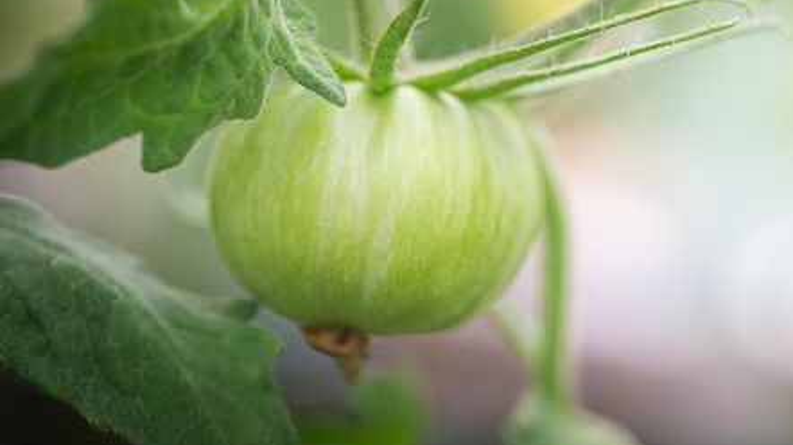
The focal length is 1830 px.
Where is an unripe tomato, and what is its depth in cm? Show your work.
Pixel: (375, 205)
Endpoints: (214, 209), (540, 205)
Size in the image = √((540 − 214)² + (209 − 205)²) = 326 px
Actual size ≈ 3.1 cm
Distance from the camera = focal length × actual size / size in the image = 1830 × 3.1 / 326 = 17.4 cm
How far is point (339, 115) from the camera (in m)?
0.174
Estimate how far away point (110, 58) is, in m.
0.146
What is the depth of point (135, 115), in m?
0.152
